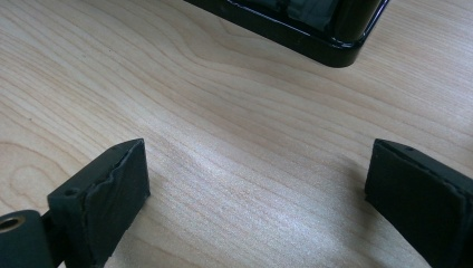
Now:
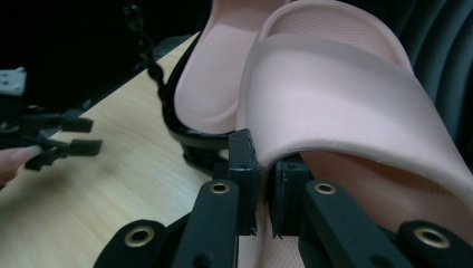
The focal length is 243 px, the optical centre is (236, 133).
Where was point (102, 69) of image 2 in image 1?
out of view
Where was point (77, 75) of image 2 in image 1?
out of view
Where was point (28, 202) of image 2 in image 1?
out of view
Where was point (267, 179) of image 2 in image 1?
moved
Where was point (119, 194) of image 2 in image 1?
out of view
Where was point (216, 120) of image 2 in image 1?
out of view
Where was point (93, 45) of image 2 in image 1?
out of view
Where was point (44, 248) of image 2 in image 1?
out of view
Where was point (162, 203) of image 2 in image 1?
out of view
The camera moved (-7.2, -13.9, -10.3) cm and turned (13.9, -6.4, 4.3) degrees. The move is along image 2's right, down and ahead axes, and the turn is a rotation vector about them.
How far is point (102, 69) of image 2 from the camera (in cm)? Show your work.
Match in image 1: out of view, so can't triangulate
Depth by eye ≈ 120.8 cm
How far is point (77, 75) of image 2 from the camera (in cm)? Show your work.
Match in image 1: out of view, so can't triangulate
Depth by eye ≈ 113.7 cm
